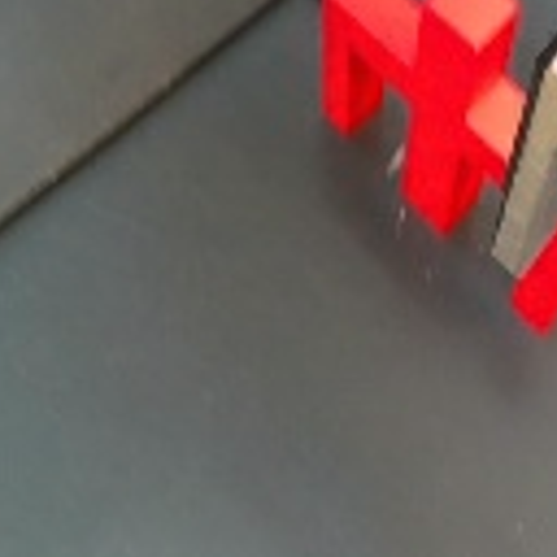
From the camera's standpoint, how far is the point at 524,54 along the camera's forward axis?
1.160ft

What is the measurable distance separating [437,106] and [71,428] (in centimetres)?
20.0

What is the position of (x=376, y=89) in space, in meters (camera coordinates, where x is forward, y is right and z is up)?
(0.383, 0.056, 0.081)

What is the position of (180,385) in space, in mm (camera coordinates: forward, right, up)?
(327, -45, -37)

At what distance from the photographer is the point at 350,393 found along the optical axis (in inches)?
12.63

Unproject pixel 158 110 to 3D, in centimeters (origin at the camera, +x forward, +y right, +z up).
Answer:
(40.0, -6.9, 7.4)

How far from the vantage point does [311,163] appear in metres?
0.379

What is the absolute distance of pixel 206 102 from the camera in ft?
1.319

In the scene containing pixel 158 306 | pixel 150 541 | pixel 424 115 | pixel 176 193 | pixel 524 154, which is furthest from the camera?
pixel 176 193

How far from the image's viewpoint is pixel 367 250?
1.161 feet

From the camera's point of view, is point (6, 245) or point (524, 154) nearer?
point (524, 154)

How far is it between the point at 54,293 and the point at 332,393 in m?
0.145

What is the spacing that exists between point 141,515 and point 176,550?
0.020 meters

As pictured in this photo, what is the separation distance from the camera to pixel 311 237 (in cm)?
35.8

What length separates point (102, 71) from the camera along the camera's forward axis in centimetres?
37.9

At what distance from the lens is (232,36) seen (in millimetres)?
424

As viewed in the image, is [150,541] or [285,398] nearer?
[150,541]

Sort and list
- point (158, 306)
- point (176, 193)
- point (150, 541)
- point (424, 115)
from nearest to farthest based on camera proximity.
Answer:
point (150, 541) → point (424, 115) → point (158, 306) → point (176, 193)

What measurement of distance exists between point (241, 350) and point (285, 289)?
33mm

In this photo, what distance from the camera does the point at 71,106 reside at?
373mm

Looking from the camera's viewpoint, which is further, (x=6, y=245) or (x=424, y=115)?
(x=6, y=245)

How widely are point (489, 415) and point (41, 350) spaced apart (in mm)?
214

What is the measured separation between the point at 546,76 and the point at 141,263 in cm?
27.4
